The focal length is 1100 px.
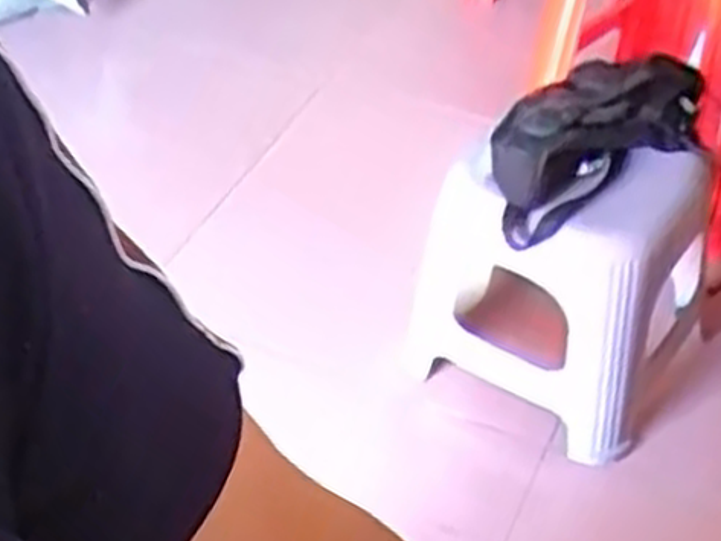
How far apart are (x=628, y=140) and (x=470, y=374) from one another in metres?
0.349

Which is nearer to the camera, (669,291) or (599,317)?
(599,317)

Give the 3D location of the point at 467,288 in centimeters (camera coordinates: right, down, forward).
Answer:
(13.0, 2.2, 133.3)

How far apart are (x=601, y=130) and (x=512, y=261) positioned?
185mm

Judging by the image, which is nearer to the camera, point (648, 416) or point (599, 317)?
point (599, 317)

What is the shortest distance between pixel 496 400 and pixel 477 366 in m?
0.050

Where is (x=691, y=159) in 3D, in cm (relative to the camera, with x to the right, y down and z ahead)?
(38.0, -12.8, 126.3)

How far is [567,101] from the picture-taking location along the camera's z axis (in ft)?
4.107

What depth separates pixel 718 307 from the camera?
161.8 centimetres

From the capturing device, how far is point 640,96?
1.212m

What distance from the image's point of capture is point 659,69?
4.315ft

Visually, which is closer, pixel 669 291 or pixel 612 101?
pixel 612 101

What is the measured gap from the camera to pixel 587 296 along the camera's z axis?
3.967 ft

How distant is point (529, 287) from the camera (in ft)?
4.152

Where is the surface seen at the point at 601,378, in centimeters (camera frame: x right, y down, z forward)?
(27.7, 12.5, 126.4)

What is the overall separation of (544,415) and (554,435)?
0.026 metres

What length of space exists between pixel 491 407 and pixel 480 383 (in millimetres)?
35

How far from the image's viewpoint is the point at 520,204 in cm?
120.2

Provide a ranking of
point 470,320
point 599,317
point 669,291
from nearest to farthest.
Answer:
1. point 599,317
2. point 470,320
3. point 669,291

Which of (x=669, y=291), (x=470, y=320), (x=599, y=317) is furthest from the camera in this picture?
(x=669, y=291)

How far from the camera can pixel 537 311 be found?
1277mm

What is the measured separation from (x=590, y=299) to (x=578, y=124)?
0.202m

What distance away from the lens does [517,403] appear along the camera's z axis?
1.349 m
